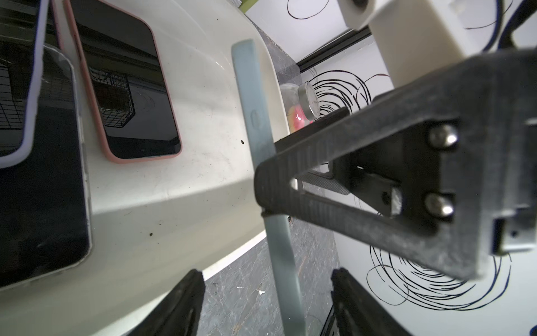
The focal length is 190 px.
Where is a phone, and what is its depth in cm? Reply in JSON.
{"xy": [120, 64], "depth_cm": 18.4}
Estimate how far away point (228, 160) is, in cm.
28.9
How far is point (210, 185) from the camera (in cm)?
25.4
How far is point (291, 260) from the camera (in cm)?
8.0
